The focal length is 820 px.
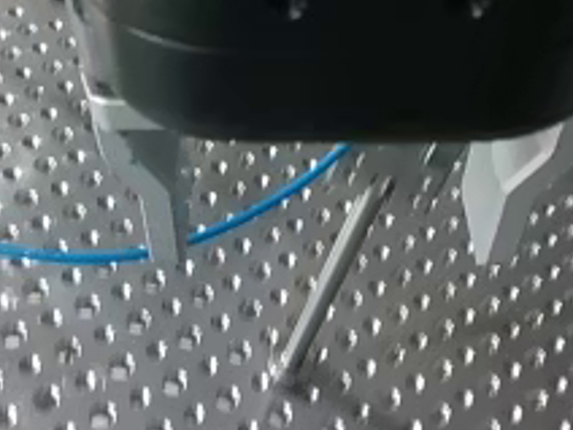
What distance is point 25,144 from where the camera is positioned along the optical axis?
356mm

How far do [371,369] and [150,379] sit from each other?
3.41 inches

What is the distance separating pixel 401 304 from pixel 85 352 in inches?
5.19

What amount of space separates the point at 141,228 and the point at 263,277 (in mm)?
54

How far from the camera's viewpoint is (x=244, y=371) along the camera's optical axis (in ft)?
1.015

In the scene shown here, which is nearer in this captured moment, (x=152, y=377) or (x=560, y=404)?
(x=152, y=377)

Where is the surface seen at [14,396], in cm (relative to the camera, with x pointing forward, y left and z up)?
(28.1, 9.3, -6.2)

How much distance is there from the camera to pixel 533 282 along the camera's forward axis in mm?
379

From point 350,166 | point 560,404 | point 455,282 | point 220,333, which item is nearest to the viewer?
point 220,333

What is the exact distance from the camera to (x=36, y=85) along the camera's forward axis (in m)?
0.378

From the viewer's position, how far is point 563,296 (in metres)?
0.376

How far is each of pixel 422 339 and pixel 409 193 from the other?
0.269 feet

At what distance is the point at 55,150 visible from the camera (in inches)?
14.01

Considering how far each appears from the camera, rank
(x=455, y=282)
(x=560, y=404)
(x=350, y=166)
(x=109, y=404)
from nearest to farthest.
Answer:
(x=109, y=404) → (x=560, y=404) → (x=455, y=282) → (x=350, y=166)

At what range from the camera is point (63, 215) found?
33.7 cm

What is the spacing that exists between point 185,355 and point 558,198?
21.6 centimetres

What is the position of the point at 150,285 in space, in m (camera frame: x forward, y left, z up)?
(0.329, 0.055, -0.028)

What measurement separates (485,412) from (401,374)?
0.035 meters

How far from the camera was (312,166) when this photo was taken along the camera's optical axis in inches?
15.00

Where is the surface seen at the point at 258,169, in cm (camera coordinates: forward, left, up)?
(37.9, 1.3, 2.1)

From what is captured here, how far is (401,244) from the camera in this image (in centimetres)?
37.3

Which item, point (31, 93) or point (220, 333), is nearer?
point (220, 333)

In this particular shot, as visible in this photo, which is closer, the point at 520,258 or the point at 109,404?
the point at 109,404
